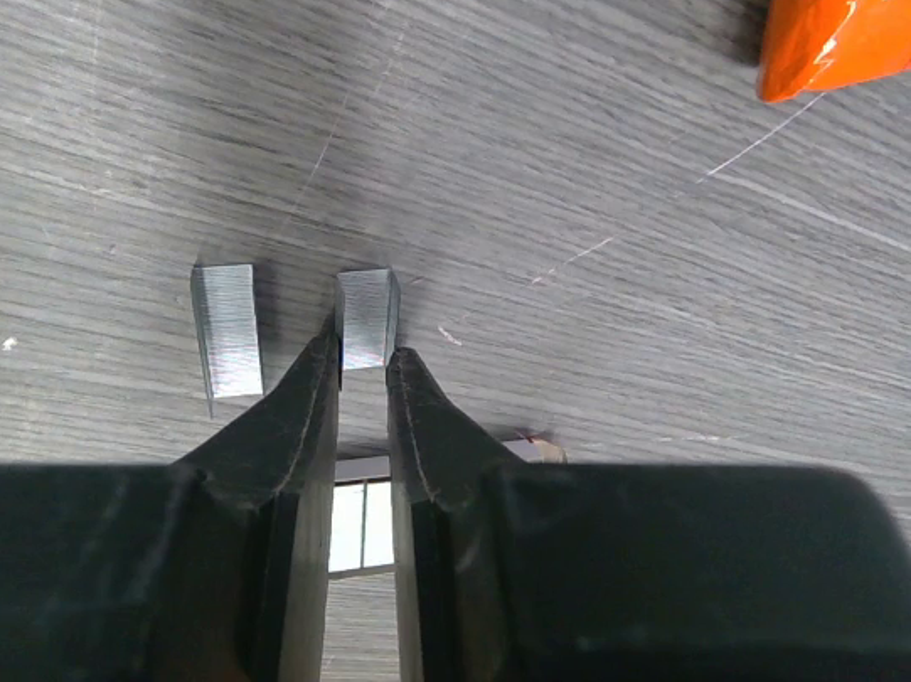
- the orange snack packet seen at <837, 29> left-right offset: 3.1 in right
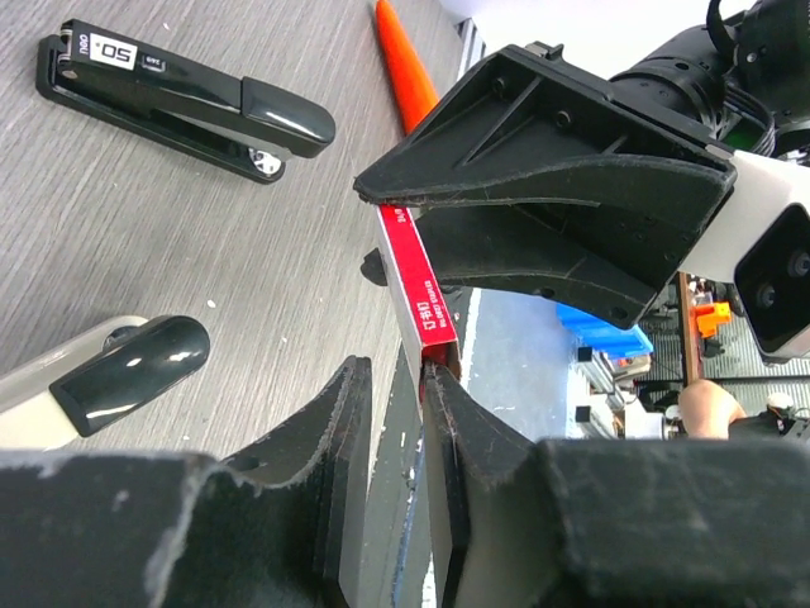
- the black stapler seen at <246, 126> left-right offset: 3.4 in left
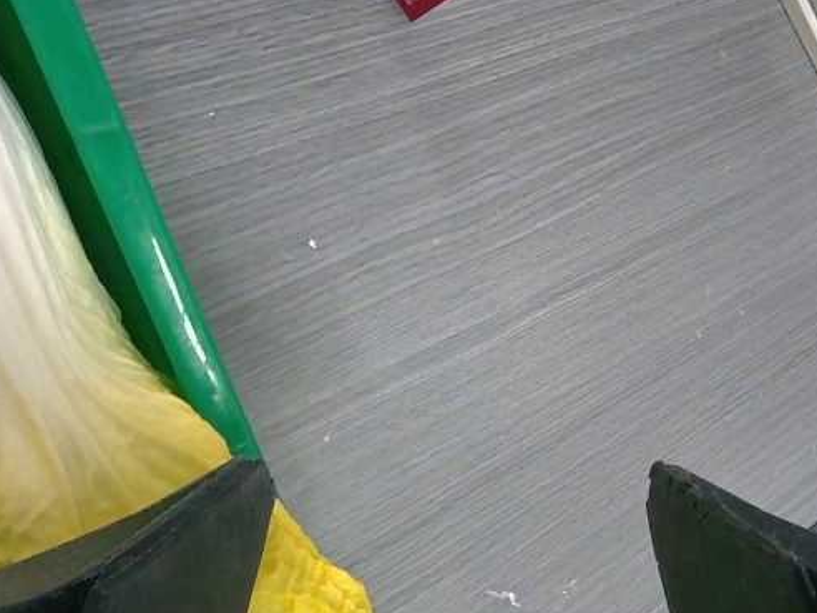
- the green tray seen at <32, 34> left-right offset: 3.5 in left
